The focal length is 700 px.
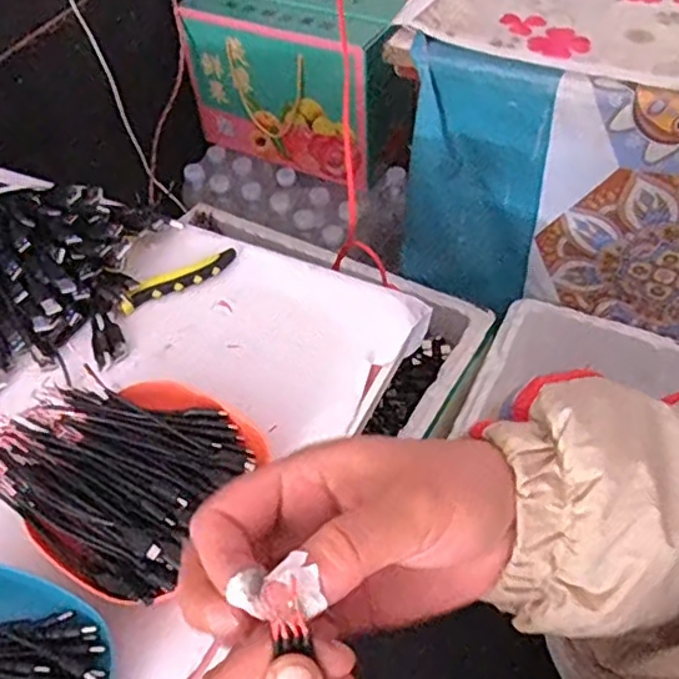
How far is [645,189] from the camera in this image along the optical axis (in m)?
0.764

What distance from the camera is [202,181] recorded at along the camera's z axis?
1162mm

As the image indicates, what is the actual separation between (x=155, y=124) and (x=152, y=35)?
128mm

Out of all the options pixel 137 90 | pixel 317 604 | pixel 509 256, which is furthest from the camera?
pixel 137 90

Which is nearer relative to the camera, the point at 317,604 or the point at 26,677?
the point at 317,604

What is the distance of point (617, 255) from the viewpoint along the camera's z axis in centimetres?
84.2

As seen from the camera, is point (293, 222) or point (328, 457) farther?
point (293, 222)

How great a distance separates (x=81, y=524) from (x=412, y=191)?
630mm

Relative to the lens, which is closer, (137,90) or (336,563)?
(336,563)

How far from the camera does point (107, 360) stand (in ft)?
1.770

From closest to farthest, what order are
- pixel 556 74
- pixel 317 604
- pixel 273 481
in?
pixel 317 604 < pixel 273 481 < pixel 556 74

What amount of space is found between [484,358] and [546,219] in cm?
19.1

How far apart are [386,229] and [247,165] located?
251 mm

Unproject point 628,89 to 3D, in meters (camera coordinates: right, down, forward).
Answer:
(0.285, -0.247, 0.698)

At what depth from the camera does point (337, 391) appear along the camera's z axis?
1.679 feet

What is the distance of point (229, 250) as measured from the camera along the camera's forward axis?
0.594 m

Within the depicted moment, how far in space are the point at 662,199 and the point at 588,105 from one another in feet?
0.446

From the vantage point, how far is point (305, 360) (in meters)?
0.540

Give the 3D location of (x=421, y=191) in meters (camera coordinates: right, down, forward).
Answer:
(0.105, -0.190, 0.906)

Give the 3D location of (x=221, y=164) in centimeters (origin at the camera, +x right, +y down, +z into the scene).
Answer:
(-19.6, -29.2, 116.4)

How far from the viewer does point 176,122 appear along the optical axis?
115.4 centimetres

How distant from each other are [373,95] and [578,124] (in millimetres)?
348

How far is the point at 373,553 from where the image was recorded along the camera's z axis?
224mm
